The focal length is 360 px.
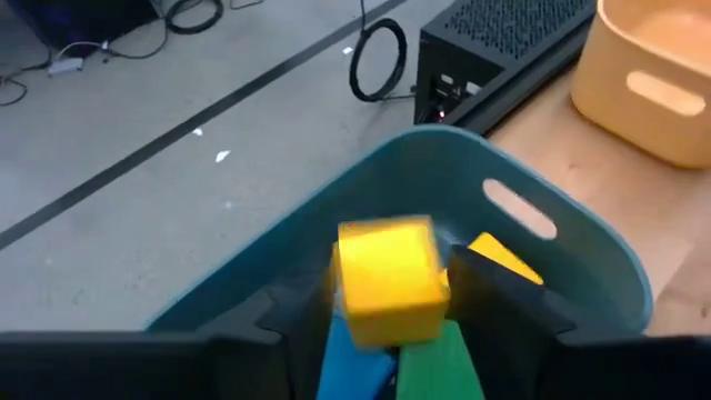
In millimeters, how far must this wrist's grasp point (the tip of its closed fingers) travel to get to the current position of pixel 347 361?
41

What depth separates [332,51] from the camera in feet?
4.957

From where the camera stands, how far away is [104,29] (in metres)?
1.610

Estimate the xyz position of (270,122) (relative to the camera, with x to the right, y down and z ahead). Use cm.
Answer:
(-32.3, -29.8, 132.3)

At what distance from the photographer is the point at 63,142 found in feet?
4.431

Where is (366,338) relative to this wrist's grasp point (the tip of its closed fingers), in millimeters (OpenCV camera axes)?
(-8, 22, 1)

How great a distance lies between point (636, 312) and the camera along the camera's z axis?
0.106 metres

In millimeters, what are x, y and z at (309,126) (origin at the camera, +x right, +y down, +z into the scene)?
(-176, -280, 1301)

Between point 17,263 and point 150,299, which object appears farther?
point 17,263

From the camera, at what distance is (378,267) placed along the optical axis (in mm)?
99

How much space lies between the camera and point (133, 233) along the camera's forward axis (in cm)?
112.6

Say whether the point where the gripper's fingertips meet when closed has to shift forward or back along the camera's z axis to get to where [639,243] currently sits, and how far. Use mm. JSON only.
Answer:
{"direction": "forward", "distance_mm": 63}

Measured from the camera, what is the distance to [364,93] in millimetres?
1321

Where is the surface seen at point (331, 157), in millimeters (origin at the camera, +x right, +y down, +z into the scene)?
(-90, -157, 1218)

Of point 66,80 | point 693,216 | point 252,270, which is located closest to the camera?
point 252,270

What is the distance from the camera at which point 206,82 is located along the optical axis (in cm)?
146.7

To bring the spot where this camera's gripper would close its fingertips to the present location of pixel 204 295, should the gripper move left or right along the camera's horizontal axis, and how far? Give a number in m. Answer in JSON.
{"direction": "left", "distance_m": 0.059}

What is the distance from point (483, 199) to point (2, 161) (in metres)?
1.811

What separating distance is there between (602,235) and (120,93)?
177.8 centimetres

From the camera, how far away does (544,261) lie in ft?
0.467

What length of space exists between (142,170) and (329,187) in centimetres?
135.4

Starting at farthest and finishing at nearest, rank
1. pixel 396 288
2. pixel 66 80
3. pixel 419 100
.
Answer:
pixel 66 80, pixel 419 100, pixel 396 288

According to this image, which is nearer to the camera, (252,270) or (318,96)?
(252,270)

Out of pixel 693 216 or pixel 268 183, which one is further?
pixel 268 183

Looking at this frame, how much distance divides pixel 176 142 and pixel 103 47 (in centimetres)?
74.9

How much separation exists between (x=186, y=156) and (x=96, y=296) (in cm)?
52.1

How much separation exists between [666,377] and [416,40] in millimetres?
1645
